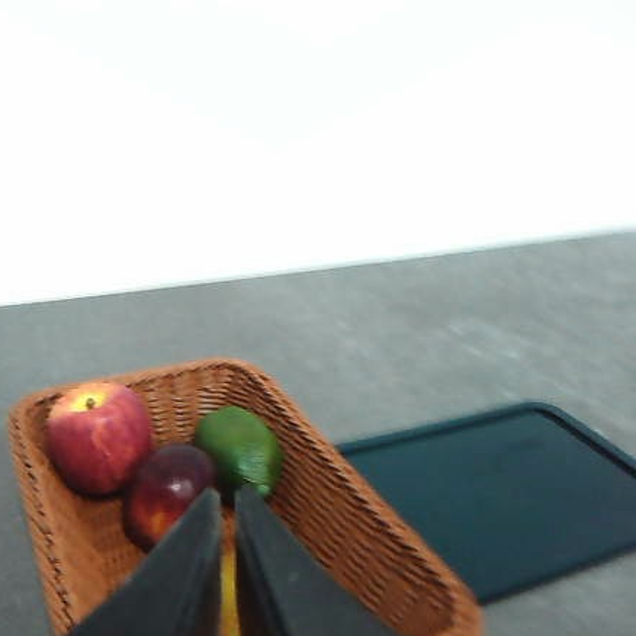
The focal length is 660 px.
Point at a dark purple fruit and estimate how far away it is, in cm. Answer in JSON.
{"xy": [167, 485], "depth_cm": 39.7}
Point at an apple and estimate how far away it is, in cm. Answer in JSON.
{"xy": [98, 436], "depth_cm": 42.8}
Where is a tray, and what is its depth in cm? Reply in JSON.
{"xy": [507, 494], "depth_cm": 49.4}
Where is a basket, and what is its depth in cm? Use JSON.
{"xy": [362, 543], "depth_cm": 38.6}
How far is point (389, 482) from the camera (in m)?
0.500
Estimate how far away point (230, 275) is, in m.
0.856
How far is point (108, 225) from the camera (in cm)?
75.9
